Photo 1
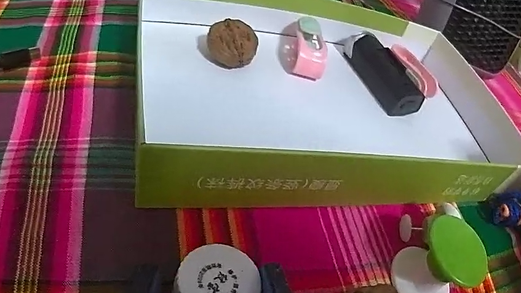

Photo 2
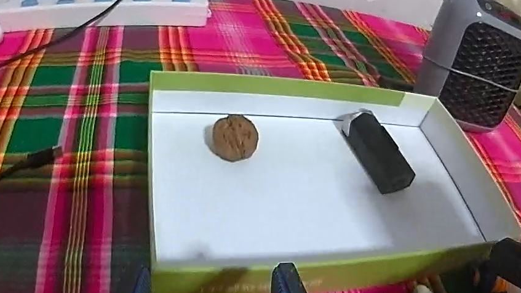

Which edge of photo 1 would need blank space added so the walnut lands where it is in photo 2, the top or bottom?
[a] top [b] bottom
a
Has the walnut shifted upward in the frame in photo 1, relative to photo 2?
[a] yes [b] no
a
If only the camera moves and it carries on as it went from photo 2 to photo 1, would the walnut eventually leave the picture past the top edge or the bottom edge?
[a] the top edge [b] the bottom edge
a
